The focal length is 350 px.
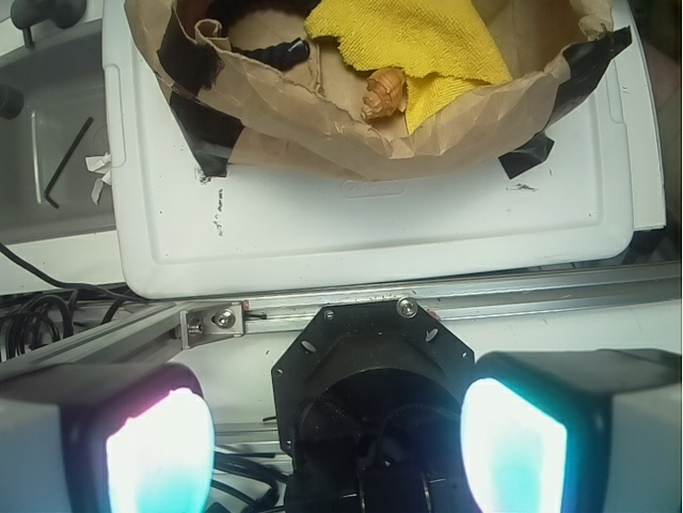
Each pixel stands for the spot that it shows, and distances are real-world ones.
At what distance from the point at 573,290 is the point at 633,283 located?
0.06 metres

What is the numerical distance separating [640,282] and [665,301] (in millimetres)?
31

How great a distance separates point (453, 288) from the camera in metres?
0.28

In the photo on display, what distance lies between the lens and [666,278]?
278mm

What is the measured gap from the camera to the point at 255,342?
295 millimetres

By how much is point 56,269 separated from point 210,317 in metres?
0.18

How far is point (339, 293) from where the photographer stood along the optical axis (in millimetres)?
280

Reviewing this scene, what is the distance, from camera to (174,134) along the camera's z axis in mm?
284

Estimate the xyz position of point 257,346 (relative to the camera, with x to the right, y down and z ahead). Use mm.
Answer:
(-56, 71, 295)

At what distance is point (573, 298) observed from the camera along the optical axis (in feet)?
0.91

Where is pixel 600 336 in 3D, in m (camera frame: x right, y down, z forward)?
(0.229, 0.062, 0.277)

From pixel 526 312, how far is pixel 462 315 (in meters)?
0.05

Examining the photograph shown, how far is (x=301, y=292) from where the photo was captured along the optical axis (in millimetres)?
281

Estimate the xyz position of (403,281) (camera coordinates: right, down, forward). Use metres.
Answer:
(0.063, 0.016, 0.278)

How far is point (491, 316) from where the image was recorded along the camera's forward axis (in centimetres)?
27.9

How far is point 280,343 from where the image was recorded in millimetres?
294
